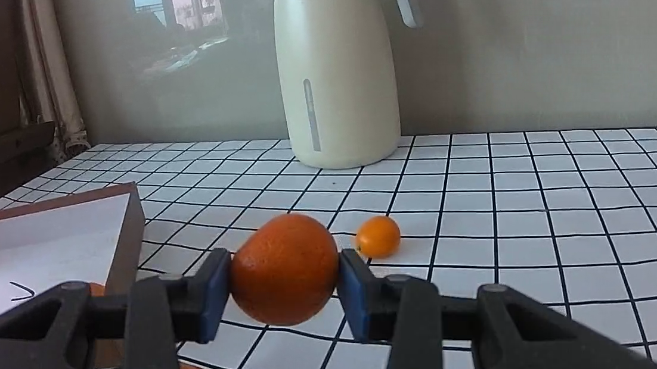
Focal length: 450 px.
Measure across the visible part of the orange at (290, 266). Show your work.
Actual size ≈ 3.5 cm
Edges: (245, 313), (327, 230)
Apparent size = √((327 − 245)² + (313 − 230)²) = 117 px
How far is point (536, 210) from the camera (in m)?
0.333
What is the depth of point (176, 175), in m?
0.566
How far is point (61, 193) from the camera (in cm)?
57.3
